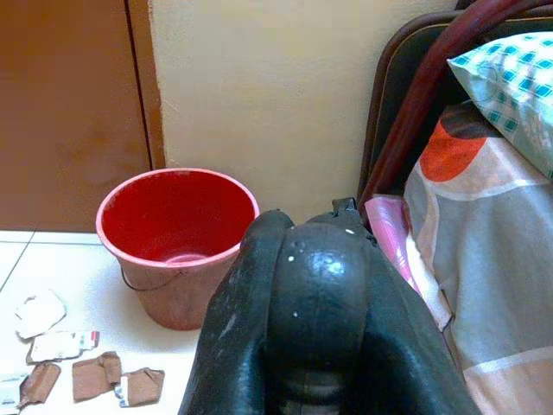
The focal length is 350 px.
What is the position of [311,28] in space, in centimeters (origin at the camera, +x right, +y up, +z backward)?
(5.3, 30.1, -60.7)

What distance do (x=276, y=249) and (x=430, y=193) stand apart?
550 mm

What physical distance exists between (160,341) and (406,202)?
1.903ft

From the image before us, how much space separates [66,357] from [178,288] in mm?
286

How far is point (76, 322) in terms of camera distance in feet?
2.438

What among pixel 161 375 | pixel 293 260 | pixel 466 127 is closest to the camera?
pixel 293 260

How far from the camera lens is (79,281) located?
81.1 cm

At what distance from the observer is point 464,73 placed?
1.635ft

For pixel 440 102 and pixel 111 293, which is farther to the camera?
pixel 111 293

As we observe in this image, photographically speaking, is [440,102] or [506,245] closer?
[506,245]

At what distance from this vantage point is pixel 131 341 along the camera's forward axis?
0.734 m

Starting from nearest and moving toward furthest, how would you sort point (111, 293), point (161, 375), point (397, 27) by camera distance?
point (397, 27) → point (161, 375) → point (111, 293)

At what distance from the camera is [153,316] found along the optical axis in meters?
0.753

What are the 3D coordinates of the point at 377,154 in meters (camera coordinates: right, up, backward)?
(0.198, 0.097, -0.718)

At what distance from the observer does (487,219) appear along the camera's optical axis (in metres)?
0.448

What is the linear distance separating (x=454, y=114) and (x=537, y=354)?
0.338 metres

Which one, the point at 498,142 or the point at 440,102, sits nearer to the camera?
the point at 498,142

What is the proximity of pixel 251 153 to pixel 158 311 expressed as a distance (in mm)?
388

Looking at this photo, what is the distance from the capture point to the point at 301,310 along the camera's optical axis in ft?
0.184

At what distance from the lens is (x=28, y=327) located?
28.06 inches

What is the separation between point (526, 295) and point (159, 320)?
662 mm

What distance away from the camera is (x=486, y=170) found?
46.2 centimetres

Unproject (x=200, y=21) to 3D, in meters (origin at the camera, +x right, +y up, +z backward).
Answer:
(-0.137, 0.308, -0.597)
